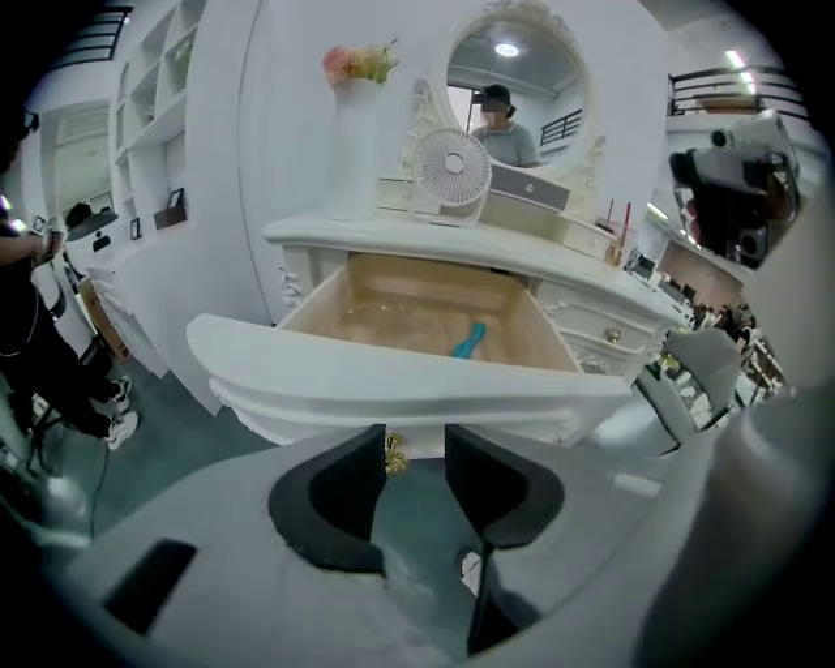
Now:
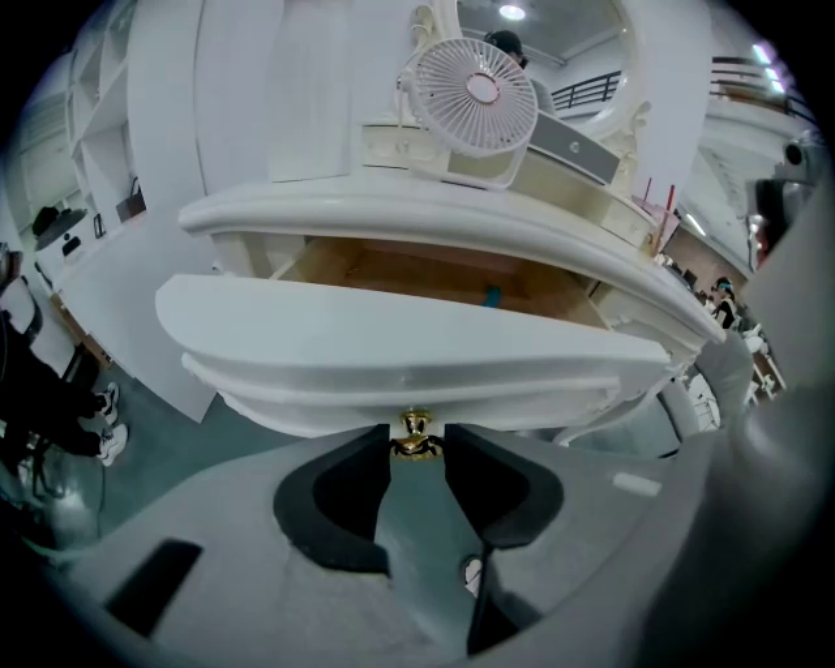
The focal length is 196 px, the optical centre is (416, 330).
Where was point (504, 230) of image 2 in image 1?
[454, 248]
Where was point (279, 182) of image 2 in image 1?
[332, 219]
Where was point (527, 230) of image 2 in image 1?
[468, 247]
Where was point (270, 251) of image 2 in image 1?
[322, 261]
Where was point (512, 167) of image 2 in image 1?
[477, 210]
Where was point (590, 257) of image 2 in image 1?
[512, 259]
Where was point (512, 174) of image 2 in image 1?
[477, 214]
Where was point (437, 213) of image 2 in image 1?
[420, 241]
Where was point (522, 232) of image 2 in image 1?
[465, 248]
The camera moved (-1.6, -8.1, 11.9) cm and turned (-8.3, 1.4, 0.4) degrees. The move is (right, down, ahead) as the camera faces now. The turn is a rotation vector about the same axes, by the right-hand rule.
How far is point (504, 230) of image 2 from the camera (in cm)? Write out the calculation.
In image 1: (454, 248)
Lens distortion: too large to triangulate
Estimated depth ≈ 12.3 cm
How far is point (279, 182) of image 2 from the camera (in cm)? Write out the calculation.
In image 1: (332, 219)
Lens distortion: too large to triangulate
Estimated depth ≈ 14.6 cm
